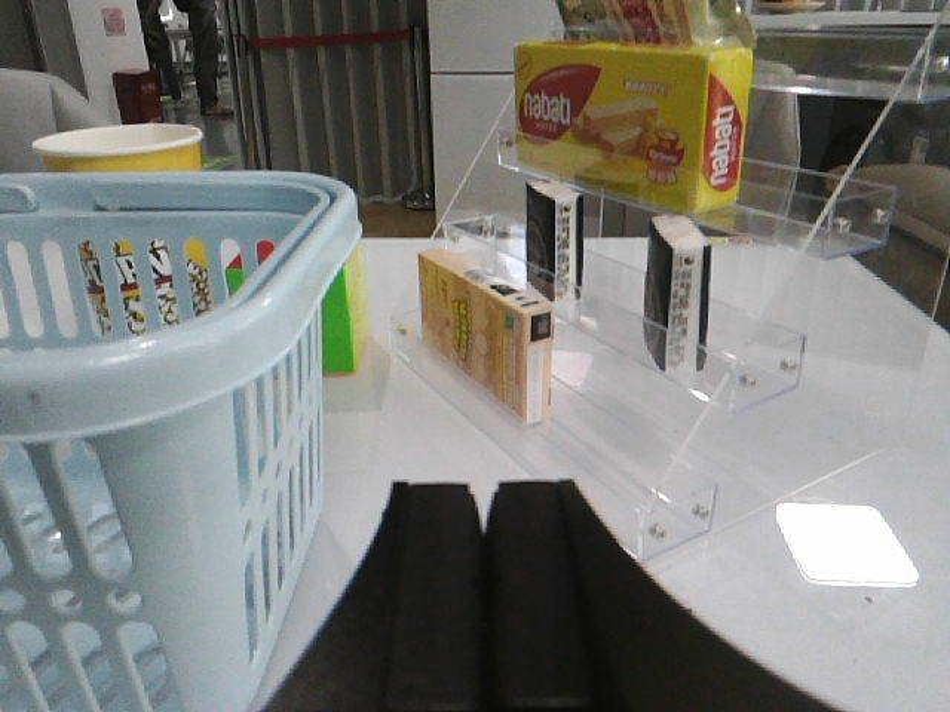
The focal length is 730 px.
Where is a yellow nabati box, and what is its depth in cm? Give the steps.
Location: (641, 122)
Edge pixels: (629, 194), (634, 45)
Span in the image = √((634 - 629)² + (194 - 45)²) = 149 px
Real span ≈ 9.2 cm
Depth = focal length × real span / span in the image = 730 × 9.2 / 149 = 45.1 cm
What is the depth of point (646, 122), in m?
0.457
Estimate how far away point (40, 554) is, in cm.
23.8
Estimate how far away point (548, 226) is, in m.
0.490
